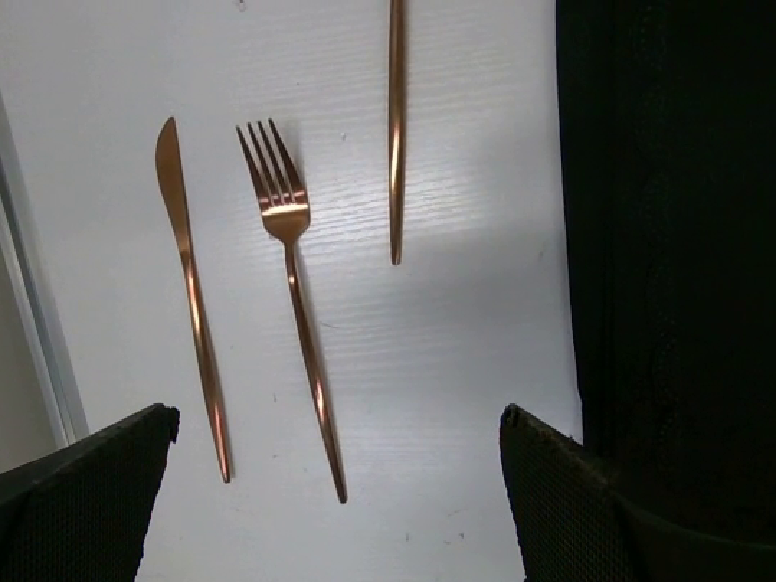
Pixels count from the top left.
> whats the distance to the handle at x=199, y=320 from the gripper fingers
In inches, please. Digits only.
7.8
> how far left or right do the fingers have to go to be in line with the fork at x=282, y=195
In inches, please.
1.3 to the left
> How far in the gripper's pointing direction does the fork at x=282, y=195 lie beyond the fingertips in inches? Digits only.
6.6
